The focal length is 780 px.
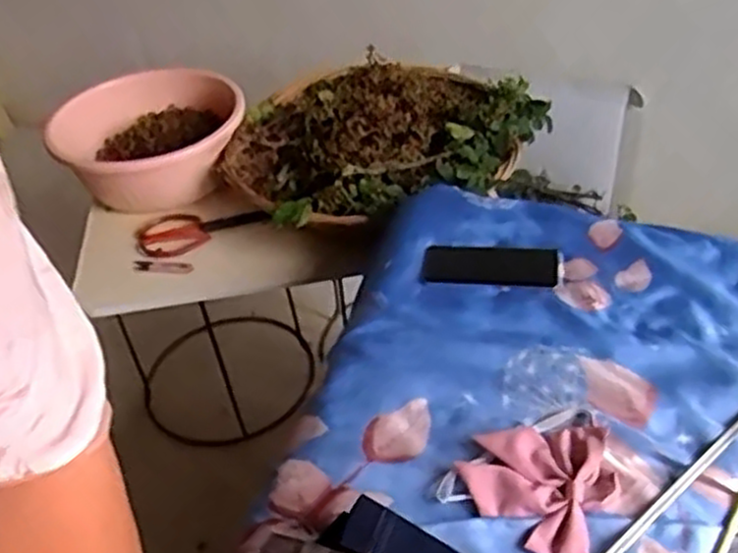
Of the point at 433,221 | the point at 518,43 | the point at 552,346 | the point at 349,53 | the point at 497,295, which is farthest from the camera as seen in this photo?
the point at 349,53

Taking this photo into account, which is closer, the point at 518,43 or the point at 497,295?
the point at 497,295

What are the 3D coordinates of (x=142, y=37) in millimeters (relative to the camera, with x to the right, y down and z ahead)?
(-619, -664, 2290)

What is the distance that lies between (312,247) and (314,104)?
0.260 m

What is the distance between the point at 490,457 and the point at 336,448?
156 millimetres

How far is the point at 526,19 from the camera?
5.140 ft

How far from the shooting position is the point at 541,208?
1002 millimetres

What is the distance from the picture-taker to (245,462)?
141.5cm

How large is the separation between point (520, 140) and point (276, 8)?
1.129m

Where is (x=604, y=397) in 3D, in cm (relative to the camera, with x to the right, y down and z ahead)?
(24.2, 12.4, 76.2)

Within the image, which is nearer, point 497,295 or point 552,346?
point 552,346

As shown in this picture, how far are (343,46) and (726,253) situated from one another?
1354mm

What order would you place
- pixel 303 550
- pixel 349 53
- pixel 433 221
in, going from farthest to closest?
1. pixel 349 53
2. pixel 433 221
3. pixel 303 550

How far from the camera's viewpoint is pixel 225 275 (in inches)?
48.01

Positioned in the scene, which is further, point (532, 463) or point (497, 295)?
point (497, 295)

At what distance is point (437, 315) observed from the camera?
87.2 centimetres

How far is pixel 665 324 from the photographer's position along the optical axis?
0.826 m

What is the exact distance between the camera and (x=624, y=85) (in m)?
1.494

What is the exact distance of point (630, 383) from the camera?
763mm

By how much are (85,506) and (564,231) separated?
69.5 centimetres

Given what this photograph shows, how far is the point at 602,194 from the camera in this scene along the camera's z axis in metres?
1.612

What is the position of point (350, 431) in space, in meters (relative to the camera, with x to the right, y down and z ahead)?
(-0.015, 0.159, 0.786)

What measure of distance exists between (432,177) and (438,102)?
0.206m
